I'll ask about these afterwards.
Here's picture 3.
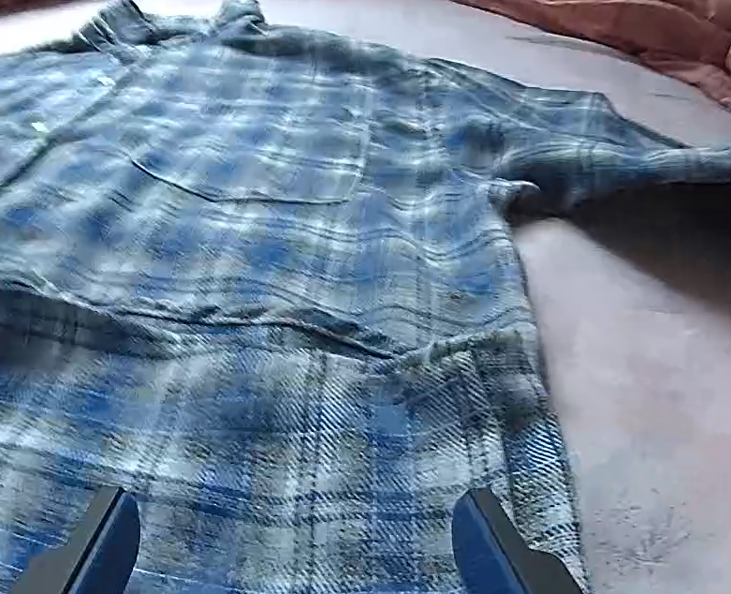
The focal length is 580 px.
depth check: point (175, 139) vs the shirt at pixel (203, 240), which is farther point (175, 139)
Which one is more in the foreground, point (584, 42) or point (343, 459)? point (343, 459)
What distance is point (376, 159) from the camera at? 304mm
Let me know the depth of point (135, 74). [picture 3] 407mm
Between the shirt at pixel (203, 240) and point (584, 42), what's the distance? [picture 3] 583mm
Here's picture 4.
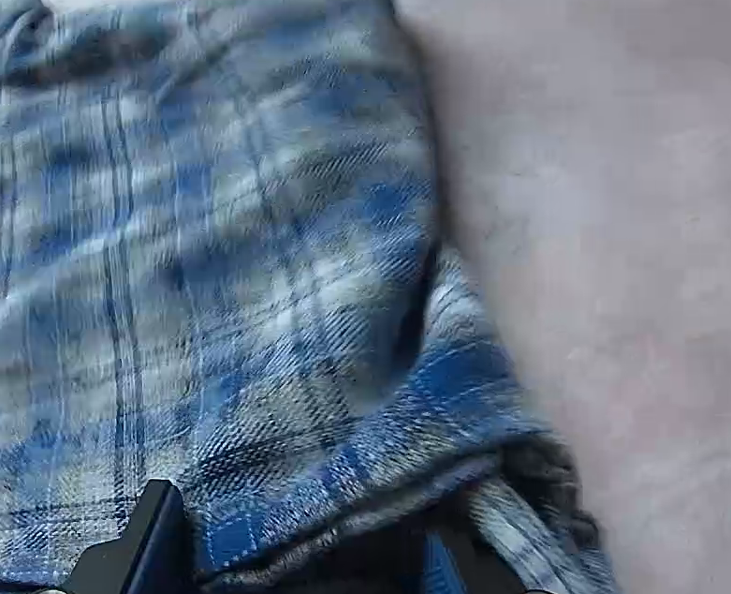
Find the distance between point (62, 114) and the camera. 231mm
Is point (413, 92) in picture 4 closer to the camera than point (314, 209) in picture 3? yes
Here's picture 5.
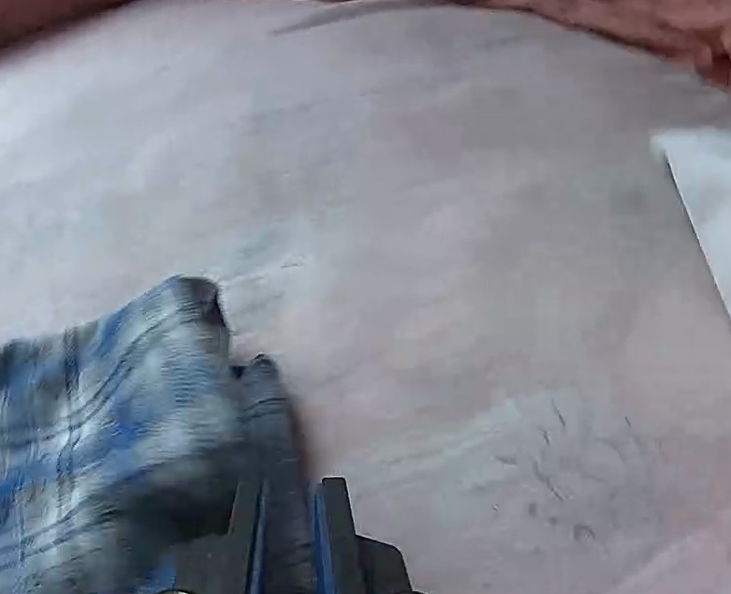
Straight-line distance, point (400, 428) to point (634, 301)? 106mm
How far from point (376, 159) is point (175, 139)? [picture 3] 115mm
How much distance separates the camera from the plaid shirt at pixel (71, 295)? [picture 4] 170mm
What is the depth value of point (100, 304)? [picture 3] 189mm
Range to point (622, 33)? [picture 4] 233mm
